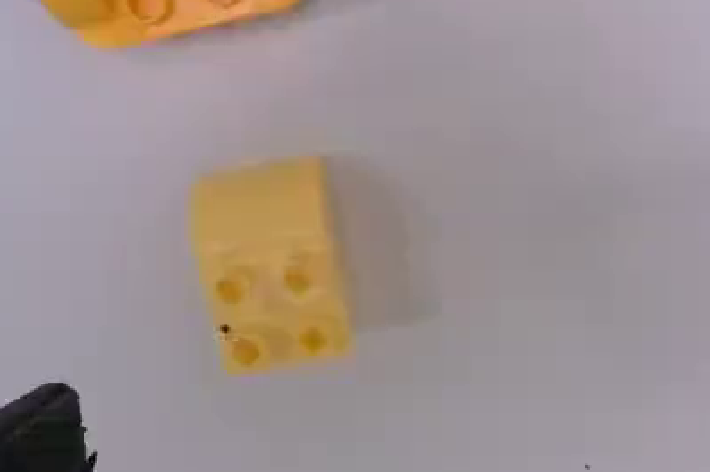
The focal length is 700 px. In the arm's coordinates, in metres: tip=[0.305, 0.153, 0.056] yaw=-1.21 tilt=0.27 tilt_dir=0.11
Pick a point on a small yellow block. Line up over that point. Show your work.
Small yellow block: pixel (274, 265)
Where the gripper would land: (396, 227)
Gap right in the picture ≈ -0.029 m
Gap up in the picture ≈ 0.000 m
Picture right, in the arm's axes = (cos(yaw), sin(yaw)) = (cos(-1.21), sin(-1.21)) = (0.353, -0.936)
Picture up, in the arm's axes = (-sin(yaw), cos(yaw)) = (0.936, 0.353)
Move = gap right · picture right + gap up · picture up = -0.029 · (0.353, -0.936) + 0.000 · (0.936, 0.353) = (-0.010, 0.027) m
Target = tip + move = (0.305, 0.153) + (-0.010, 0.027) = (0.295, 0.180) m
Distance to move = √((-0.010)² + 0.027²) = 0.029 m
Lined up before the move (within 0.02 m)? 0.029 ≥ 0.02, so no
